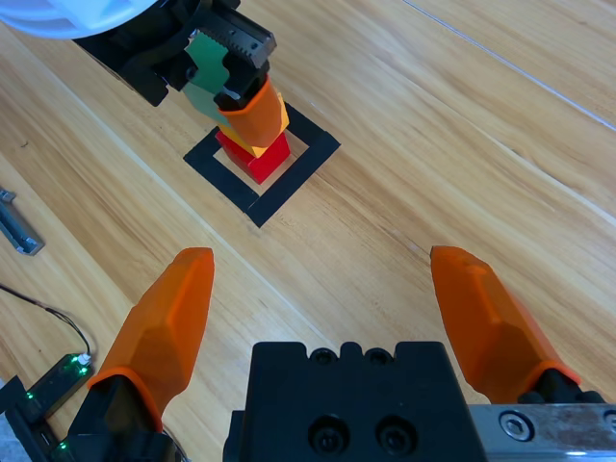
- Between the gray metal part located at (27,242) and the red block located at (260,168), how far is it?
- around 21.6 cm
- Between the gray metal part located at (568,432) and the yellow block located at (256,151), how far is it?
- around 25.2 cm
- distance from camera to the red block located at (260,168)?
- around 31.2 cm
